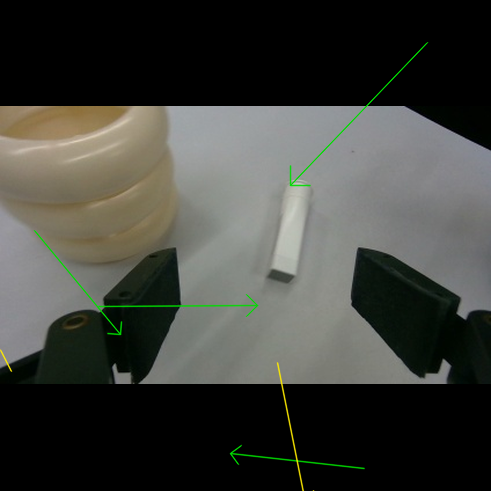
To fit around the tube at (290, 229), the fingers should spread 2 centimeters.
